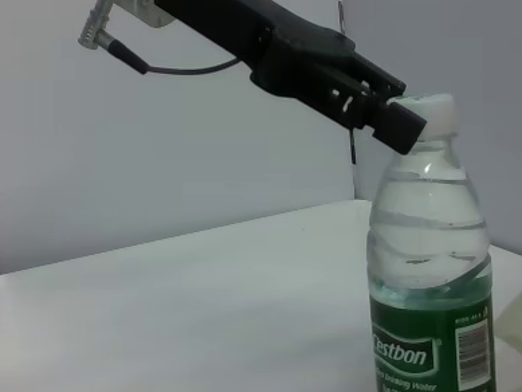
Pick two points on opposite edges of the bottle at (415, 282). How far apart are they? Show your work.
Actual size ≈ 5.7 cm
Opposite edges: (369, 286), (492, 277)
Size in the image = √((492 - 369)² + (286 - 277)²) = 123 px
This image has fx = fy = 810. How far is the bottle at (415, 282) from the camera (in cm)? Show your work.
Distance = focal length · actual size / size in the image = 810 · 5.7 / 123 = 37.5 cm
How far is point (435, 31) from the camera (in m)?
0.75
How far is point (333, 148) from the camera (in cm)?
93.6
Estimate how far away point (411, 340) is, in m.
0.38
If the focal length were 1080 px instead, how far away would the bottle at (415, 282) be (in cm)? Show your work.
Distance = focal length · actual size / size in the image = 1080 · 5.7 / 123 = 50.0 cm
